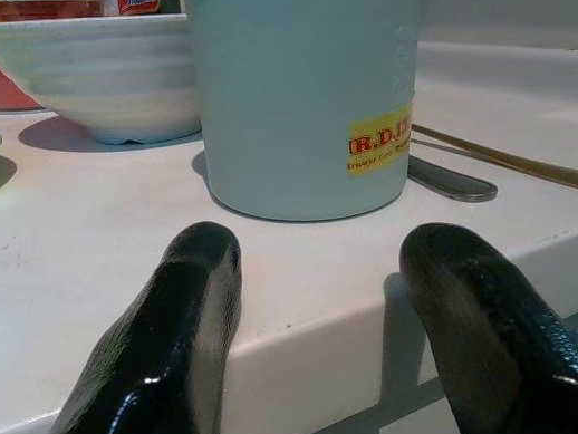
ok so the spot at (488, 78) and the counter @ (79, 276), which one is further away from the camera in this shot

spot at (488, 78)

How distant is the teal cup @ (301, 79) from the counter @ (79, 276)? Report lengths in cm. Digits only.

8.7

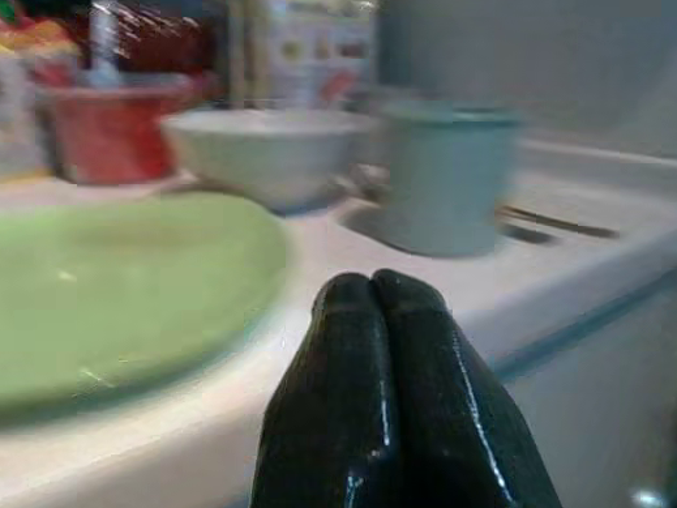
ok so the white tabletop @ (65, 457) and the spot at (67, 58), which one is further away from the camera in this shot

spot at (67, 58)

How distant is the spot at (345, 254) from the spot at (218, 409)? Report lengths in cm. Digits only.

16.1

